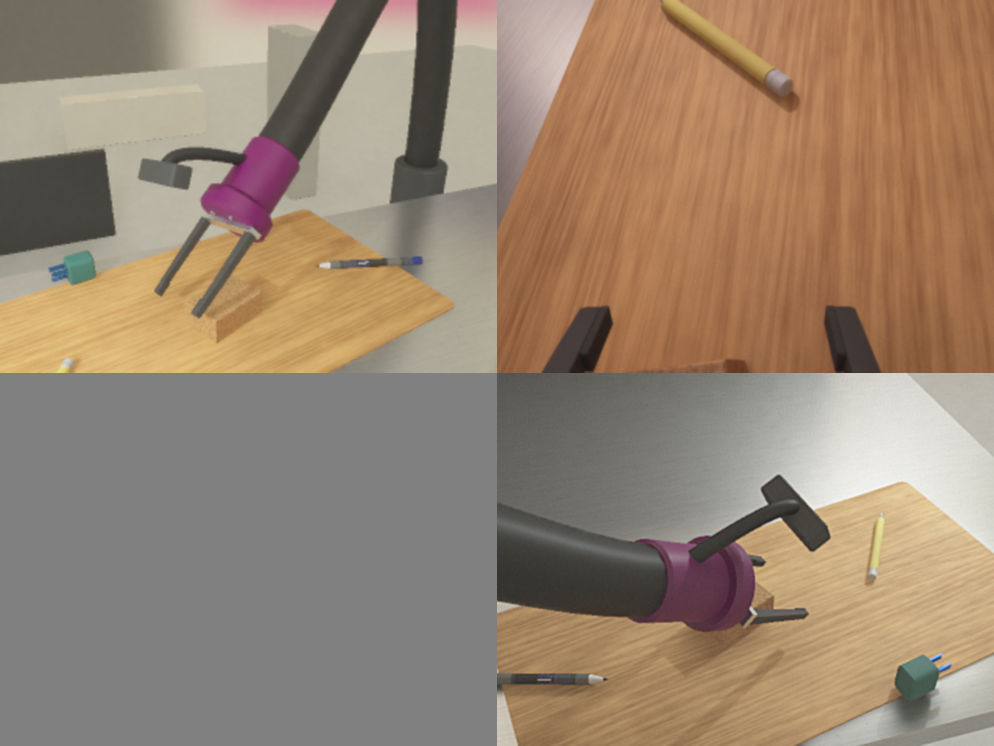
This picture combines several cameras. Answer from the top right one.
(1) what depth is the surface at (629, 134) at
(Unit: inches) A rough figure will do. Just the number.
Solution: 8
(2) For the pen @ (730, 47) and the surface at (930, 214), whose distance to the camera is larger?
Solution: pen @ (730, 47)
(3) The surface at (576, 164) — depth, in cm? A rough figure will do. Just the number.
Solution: 20
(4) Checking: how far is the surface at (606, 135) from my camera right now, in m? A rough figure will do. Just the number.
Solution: 0.20
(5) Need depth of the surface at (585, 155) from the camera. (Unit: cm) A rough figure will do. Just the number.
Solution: 20
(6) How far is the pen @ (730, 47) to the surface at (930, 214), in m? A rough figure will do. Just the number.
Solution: 0.13
